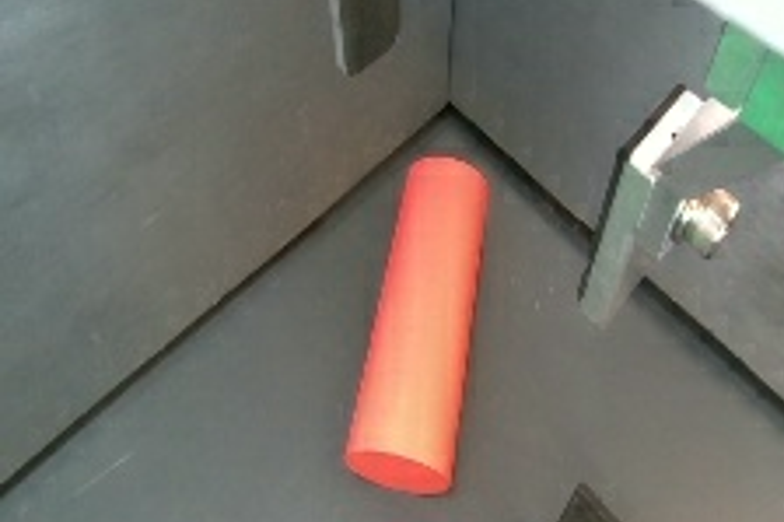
Scanning sideways across the image, starting from which edge, left or right, would the board at (761, 92) turn up sooner?
Answer:
Right
If the camera swivels sideways, in which direction, right or left, does the board at (761, 92) get centred before it is lost?
Answer:
Right
